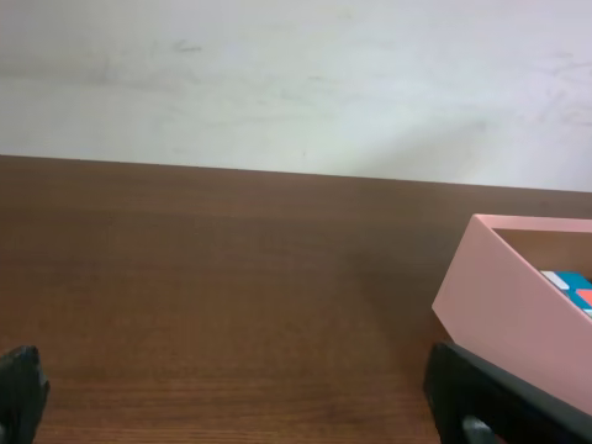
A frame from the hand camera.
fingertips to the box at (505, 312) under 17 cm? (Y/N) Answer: N
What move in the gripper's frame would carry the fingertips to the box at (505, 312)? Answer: 19.4 cm right, 11.4 cm down and 16.1 cm forward
